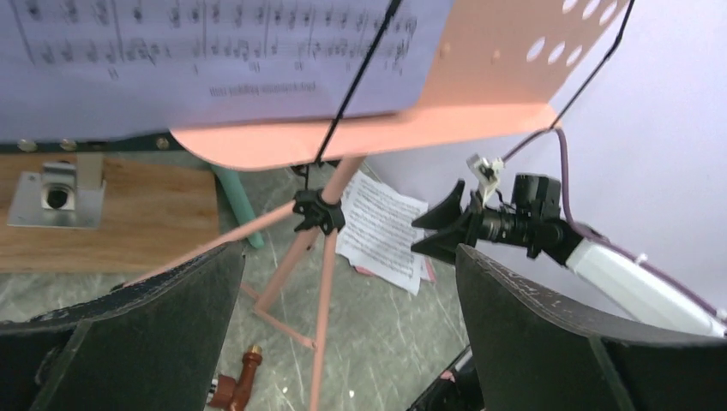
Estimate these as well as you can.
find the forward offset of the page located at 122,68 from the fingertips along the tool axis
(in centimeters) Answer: ~4 cm
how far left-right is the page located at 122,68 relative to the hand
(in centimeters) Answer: 8 cm left
